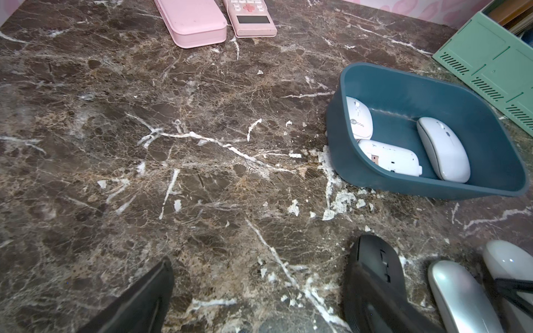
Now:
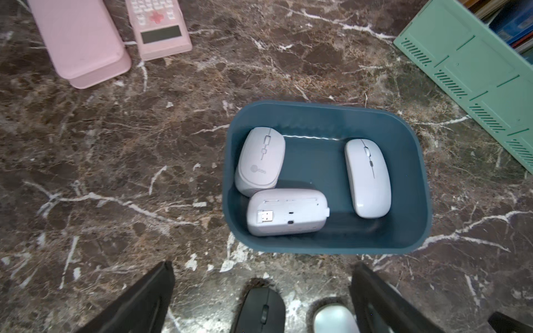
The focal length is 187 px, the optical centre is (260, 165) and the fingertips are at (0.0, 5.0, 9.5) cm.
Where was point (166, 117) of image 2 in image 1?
[258, 81]
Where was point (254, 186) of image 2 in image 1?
[355, 136]
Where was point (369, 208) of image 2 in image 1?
[453, 172]
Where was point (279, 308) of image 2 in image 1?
[394, 256]
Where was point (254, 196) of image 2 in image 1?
[361, 141]
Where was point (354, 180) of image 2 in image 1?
[436, 147]
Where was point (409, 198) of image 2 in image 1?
[493, 160]
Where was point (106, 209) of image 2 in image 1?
[206, 148]
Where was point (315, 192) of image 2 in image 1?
[408, 149]
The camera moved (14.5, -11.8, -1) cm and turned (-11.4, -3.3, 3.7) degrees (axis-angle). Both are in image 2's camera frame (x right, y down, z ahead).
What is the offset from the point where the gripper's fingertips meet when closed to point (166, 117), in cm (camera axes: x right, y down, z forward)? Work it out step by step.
Same point in image 1: (258, 81)
Lens distortion: small
Corrected for the turn = (258, 81) rotated by (11.4, 3.3, -3.7) degrees = (262, 31)
Disparity in x = 262 - 166 = 96 px
Pixels from centre = 262 - 260 = 2 px
Depth = (focal length * move right - pixels from centre * move ahead) / disparity = (187 * 14.5 - 2 * (-1)) / 96 = (2711.5 - (-2)) / 96 = 2713.5 / 96 = 28.3 cm
Right of the camera ~ -14.3 cm
Down from the camera ~ -6.9 cm
Offset = (right, down, depth) - fingertips = (-14.3, -6.9, 28.3) - (0.0, 5.0, 9.5) = (-14.3, -11.9, 18.8) cm
Would the fingertips close on that exact spot? no
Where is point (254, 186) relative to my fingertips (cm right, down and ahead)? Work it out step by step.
Same point in image 1: (355, 136)
Lens distortion: small
Corrected for the turn = (355, 136) rotated by (11.4, 3.3, -3.7) degrees = (371, 87)
Disparity in x = 371 - 254 = 117 px
Pixels from centre = 371 - 260 = 111 px
Depth = (focal length * move right - pixels from centre * move ahead) / disparity = (187 * 14.5 - 111 * (-1)) / 117 = (2711.5 - (-111)) / 117 = 2822.5 / 117 = 24.1 cm
Right of the camera ~ -0.7 cm
Down from the camera ~ 2.5 cm
Offset = (right, down, depth) - fingertips = (-0.7, 2.5, 24.1) - (0.0, 5.0, 9.5) = (-0.7, -2.5, 14.6) cm
Would the fingertips close on that exact spot? no
